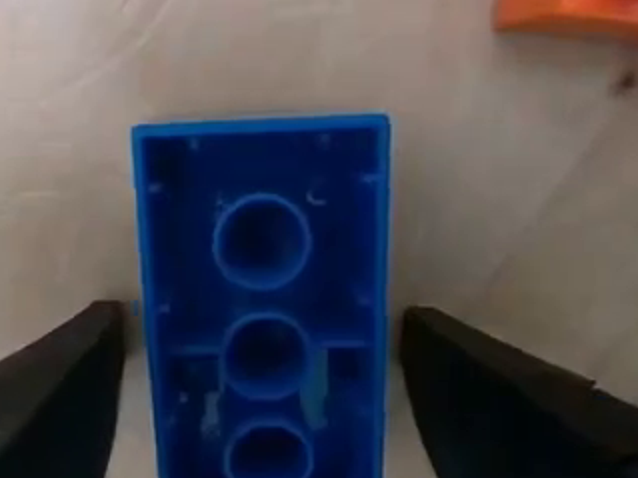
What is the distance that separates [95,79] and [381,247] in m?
0.048

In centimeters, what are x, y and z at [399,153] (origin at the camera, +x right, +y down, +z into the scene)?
(1.2, -1.3, 10.3)

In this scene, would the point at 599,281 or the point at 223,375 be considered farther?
the point at 599,281

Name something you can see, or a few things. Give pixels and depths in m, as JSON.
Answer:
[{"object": "blue brick", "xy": [261, 339], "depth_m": 0.096}]

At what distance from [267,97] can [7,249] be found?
0.155ft

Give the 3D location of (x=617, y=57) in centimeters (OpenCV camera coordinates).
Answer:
(4.3, -2.7, 10.4)

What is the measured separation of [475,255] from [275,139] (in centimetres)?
3.9

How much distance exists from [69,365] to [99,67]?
0.044 metres

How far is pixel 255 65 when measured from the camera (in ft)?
0.313

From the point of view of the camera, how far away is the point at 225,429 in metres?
0.096

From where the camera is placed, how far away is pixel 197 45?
93 millimetres

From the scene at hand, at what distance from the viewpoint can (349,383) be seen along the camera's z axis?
0.320ft

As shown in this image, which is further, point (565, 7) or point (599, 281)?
point (599, 281)

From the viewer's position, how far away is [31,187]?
3.71 inches

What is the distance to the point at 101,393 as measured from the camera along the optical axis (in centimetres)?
8.6

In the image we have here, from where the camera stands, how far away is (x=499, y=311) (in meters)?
0.112

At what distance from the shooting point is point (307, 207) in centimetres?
9.5
